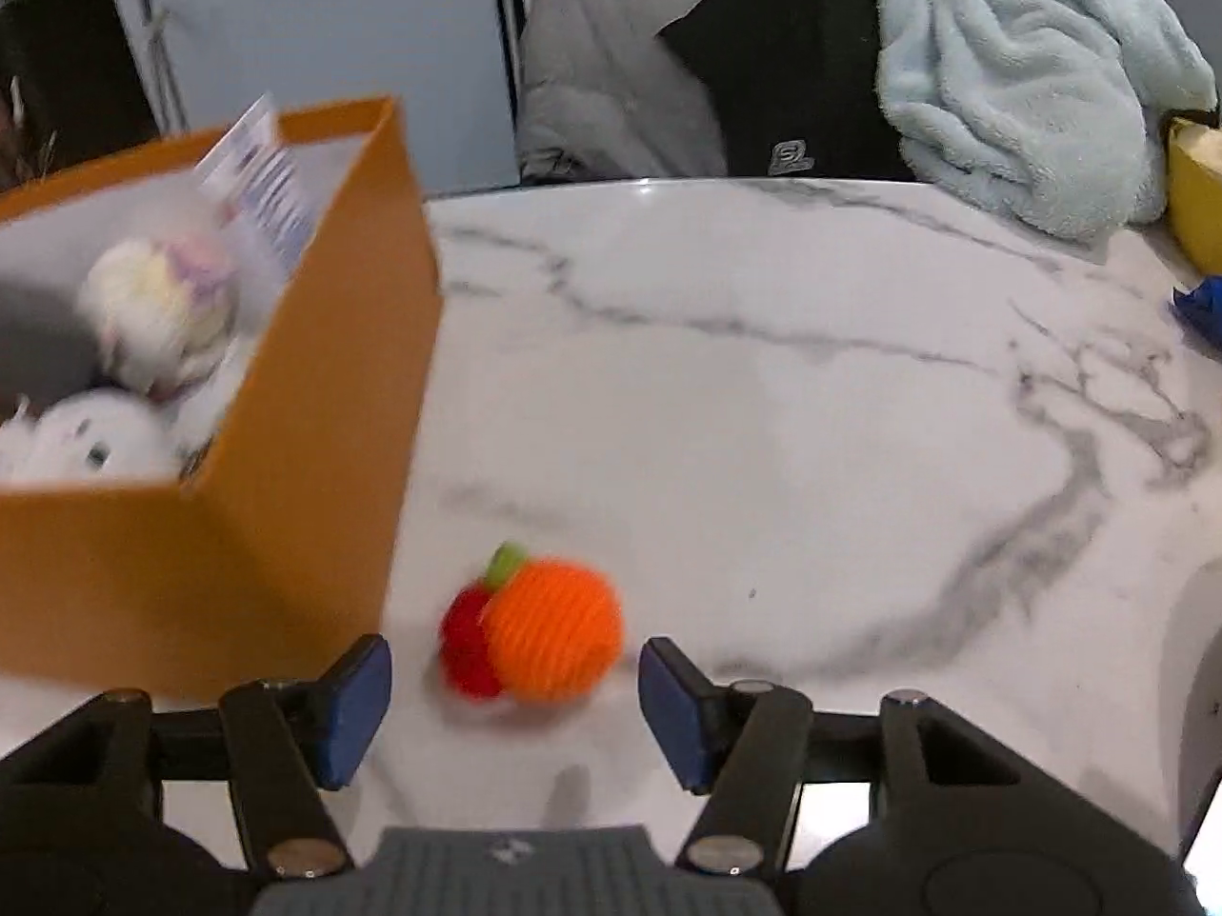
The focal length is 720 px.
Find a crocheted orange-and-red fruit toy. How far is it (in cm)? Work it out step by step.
Location: (537, 628)
Endpoints: (449, 609), (618, 658)
Span in pixels = √((618 - 449)² + (658 - 609)²) = 176 px
Physical span ≈ 5.1 cm
Depth = focal length × physical span / span in pixels = 720 × 5.1 / 176 = 20.9 cm
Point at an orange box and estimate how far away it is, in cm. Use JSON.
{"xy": [251, 568], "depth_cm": 15.0}
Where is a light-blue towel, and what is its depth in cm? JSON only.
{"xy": [1030, 74], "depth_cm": 33.1}
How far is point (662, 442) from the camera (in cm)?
27.9
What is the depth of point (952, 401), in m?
0.276
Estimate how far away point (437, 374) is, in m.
0.319
